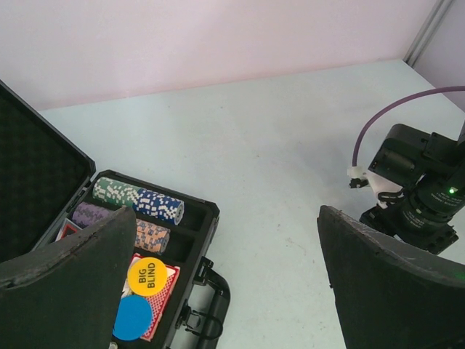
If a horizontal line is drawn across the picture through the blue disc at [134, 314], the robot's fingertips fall above it.
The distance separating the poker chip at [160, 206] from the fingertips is 33.1 centimeters.
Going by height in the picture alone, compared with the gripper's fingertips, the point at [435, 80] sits higher.
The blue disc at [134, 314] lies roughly 28.8 centimeters from the fingertips.
